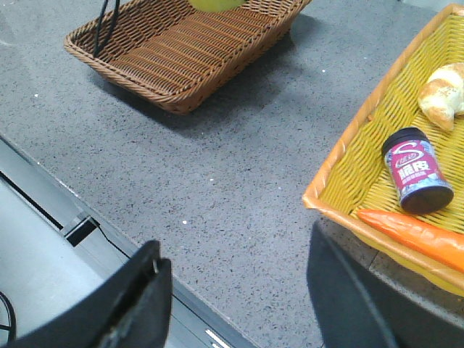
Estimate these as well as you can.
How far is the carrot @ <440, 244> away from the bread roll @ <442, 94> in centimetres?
19.7

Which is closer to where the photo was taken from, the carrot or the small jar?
carrot

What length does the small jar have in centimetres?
8.7

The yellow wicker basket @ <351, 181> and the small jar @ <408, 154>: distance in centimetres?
6.1

